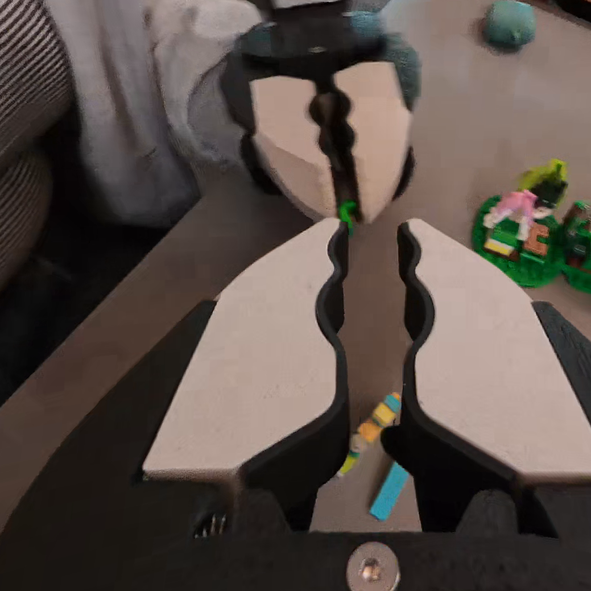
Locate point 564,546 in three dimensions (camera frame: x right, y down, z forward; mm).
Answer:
(31, 28, 50)

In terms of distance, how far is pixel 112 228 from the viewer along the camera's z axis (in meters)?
0.426

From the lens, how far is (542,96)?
15.04 inches

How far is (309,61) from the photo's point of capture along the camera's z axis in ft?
0.678

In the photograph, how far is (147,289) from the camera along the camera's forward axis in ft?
0.882

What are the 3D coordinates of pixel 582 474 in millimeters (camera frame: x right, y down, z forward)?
(40, 25, 60)

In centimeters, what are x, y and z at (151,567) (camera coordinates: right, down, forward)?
(-1.5, 2.9, 5.7)

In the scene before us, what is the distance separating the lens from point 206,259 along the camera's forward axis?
0.280 meters

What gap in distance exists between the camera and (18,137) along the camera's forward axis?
0.267 m

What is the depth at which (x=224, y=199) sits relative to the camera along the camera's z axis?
302 mm

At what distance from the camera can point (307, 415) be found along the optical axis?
0.244ft

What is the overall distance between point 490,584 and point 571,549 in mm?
11

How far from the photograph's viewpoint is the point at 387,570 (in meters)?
0.053
